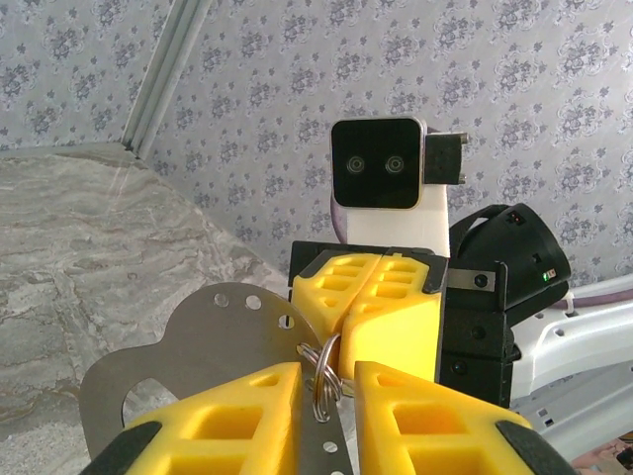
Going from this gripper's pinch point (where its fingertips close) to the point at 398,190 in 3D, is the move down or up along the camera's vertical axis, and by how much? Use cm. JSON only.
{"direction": "up", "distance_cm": 5.7}

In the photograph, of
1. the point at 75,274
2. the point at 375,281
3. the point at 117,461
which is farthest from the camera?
the point at 75,274

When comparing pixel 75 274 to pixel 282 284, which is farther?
pixel 282 284

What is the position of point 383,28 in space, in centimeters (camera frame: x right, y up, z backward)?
(10.1, 34.2, -62.9)

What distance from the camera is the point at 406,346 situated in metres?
0.11

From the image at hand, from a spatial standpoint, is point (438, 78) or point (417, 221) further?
point (438, 78)

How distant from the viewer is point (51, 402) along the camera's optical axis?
349 mm

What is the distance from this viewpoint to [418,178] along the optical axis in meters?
0.18

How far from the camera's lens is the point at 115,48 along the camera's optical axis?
64.9 cm

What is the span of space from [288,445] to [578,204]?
691 millimetres

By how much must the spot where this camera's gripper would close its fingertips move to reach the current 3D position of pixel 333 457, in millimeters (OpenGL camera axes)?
(2, -23, -9)

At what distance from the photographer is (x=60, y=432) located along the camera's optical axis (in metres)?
0.34

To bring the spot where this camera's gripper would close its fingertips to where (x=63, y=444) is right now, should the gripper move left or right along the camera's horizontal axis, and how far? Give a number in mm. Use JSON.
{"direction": "left", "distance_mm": 223}

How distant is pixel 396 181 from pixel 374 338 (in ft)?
0.30

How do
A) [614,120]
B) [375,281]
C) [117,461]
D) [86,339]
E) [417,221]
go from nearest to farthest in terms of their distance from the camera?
1. [117,461]
2. [375,281]
3. [417,221]
4. [86,339]
5. [614,120]

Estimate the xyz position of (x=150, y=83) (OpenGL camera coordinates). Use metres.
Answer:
(-0.334, 0.302, -0.754)

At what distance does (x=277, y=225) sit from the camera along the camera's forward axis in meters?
0.79

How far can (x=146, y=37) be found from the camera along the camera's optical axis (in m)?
0.69

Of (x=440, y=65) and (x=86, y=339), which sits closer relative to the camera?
(x=86, y=339)

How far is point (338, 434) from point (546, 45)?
665 mm

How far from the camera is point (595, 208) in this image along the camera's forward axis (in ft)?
1.99

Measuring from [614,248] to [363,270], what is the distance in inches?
25.76

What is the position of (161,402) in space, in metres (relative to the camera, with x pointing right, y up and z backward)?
(-0.169, -0.173, -0.407)

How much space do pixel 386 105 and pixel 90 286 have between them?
0.52 m

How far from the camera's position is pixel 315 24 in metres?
0.66

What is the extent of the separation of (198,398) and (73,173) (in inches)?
26.34

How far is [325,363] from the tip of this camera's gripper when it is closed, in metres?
0.009
